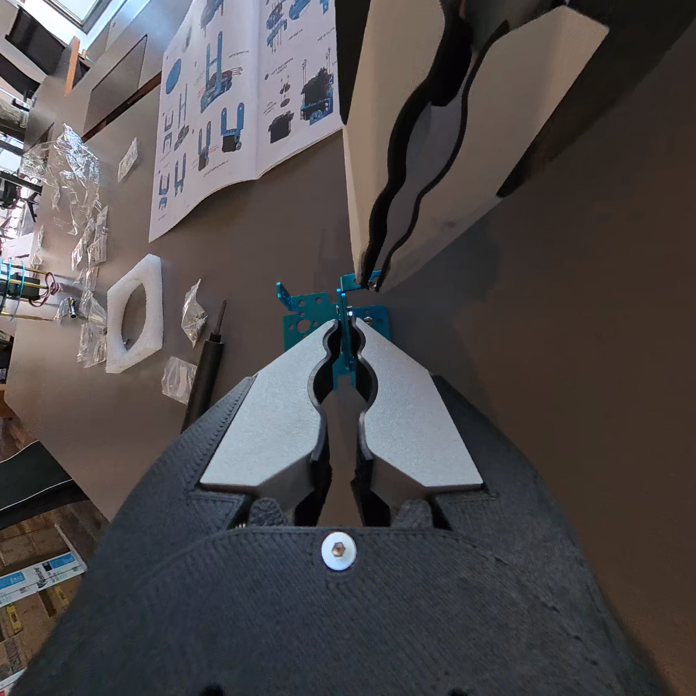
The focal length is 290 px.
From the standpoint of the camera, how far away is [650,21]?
0.068 m

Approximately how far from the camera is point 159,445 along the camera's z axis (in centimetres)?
30.7

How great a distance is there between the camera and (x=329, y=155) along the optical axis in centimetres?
22.2

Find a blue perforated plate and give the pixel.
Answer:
[301, 320]

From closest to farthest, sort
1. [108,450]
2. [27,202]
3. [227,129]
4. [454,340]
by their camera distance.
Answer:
[454,340], [227,129], [108,450], [27,202]

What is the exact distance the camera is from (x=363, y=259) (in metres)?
0.132

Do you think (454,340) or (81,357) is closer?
(454,340)

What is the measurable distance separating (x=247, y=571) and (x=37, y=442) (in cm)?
242.7

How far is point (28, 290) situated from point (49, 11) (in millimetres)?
5401

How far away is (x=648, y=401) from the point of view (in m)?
0.115

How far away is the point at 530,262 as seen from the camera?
14.2 cm

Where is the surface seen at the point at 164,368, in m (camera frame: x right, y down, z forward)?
(-0.201, 0.023, 0.319)

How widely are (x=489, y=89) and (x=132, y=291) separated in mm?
441

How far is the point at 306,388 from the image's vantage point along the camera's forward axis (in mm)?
91

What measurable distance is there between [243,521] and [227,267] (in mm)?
262

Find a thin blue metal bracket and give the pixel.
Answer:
(348, 359)

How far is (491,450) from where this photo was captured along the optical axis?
0.235 feet

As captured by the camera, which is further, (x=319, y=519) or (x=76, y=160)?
(x=76, y=160)

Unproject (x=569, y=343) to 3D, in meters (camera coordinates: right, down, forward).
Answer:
(0.099, -0.002, 0.131)
